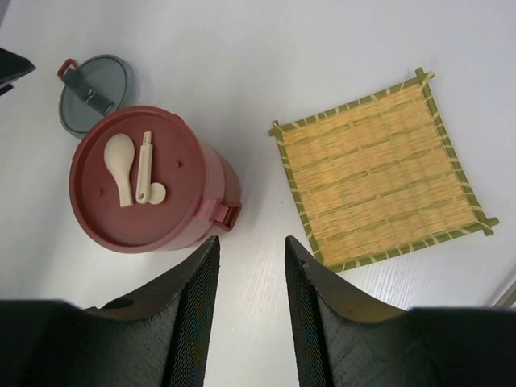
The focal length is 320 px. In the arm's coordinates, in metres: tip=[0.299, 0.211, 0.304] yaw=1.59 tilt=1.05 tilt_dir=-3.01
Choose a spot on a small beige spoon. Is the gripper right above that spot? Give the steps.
Small beige spoon: pixel (118, 151)
Where the gripper would land: (293, 246)
Error right in the image ≈ -0.160 m
Error up in the image ≈ 0.091 m
Image right, in the arm's axes = (cos(yaw), sin(yaw)) = (cos(1.59), sin(1.59)) = (-0.019, 1.000)
Image up, in the arm's axes = (-sin(yaw), cos(yaw)) = (-1.000, -0.019)
Move = error right · image right + error up · image up = -0.160 · (-0.019, 1.000) + 0.091 · (-1.000, -0.019) = (-0.088, -0.162) m
Goal = tip + move = (0.299, 0.211) + (-0.088, -0.162) = (0.211, 0.049) m
Distance to move = √((-0.088)² + (-0.162)²) = 0.184 m
Lined up (within 0.02 m)? 0.184 ≥ 0.02, so no
